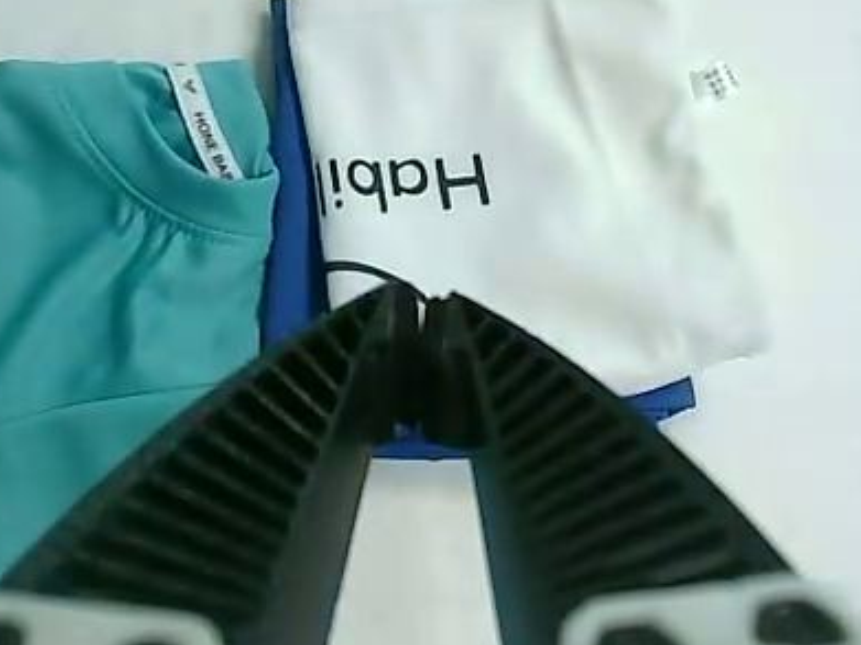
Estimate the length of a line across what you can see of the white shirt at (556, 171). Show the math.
Physical size: about 13.1 cm
Endpoints: (318, 210), (696, 149)
Size in the image = sqrt((696 - 318)^2 + (210 - 149)^2) = 383 px
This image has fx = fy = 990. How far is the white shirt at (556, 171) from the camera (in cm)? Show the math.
Depth = focal length * physical size / size in the image = 990 * 13.1 / 383 = 33.9 cm
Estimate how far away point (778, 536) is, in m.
0.35
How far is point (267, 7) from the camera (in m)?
0.38
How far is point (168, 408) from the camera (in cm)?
30.5
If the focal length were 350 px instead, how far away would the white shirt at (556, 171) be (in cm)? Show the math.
Depth = focal length * physical size / size in the image = 350 * 13.1 / 383 = 12.0 cm
